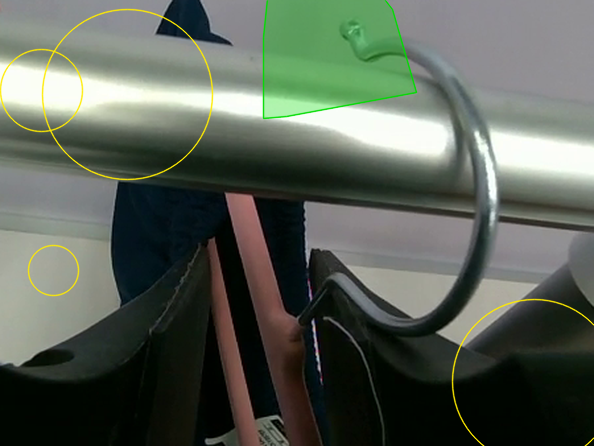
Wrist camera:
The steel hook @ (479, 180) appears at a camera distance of 8.0 cm.
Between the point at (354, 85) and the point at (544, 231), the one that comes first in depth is the point at (354, 85).
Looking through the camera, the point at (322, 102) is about 7.9 cm away.
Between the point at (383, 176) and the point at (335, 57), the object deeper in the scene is the point at (335, 57).
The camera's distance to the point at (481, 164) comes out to 8.0 cm.
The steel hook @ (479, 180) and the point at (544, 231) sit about 62.0 cm from each other.
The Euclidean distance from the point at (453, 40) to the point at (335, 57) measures 9.2 cm.
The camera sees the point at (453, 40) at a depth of 40.3 cm.
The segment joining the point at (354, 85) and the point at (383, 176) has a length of 1.5 cm.
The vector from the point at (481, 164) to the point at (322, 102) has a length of 2.6 cm.
